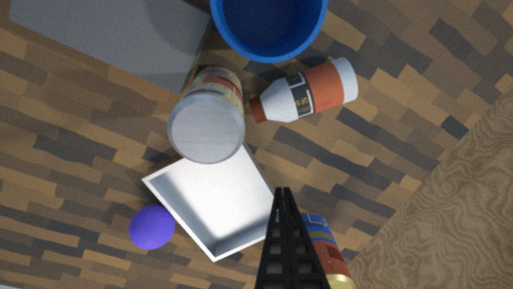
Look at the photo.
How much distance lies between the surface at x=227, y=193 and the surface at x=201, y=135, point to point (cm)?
19.4
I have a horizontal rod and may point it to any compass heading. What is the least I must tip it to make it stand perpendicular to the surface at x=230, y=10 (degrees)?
90
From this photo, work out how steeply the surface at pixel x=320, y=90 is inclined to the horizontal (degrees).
13
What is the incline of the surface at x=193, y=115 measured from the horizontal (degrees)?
0
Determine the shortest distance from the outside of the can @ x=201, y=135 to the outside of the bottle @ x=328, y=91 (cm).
0.7
